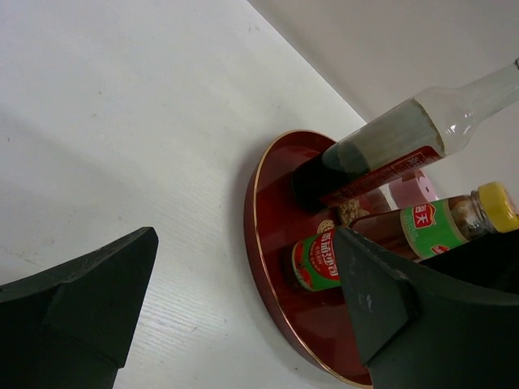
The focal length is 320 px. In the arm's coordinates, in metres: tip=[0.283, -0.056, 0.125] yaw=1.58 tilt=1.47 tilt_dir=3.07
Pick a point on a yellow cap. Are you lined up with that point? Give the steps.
Yellow cap: at (499, 208)
Going straight down, the gripper lands at: (140, 287)
Gap right in the image ~ 0.142 m
Gap up in the image ~ 0.034 m
Image right, in the arm's axes = (cos(yaw), sin(yaw)) = (cos(1.58), sin(1.58)) = (-0.009, 1.000)
Image up, in the arm's axes = (-sin(yaw), cos(yaw)) = (-1.000, -0.009)
Move = gap right * image right + gap up * image up = 0.142 * (-0.009, 1.000) + 0.034 * (-1.000, -0.009) = (-0.035, 0.142) m
Goal = tip + move = (0.283, -0.056) + (-0.035, 0.142) = (0.248, 0.086) m
Distance to move = sqrt((-0.035)**2 + 0.142**2) = 0.146 m
Lined up (within 0.02 m)? 0.146 >= 0.02, so no
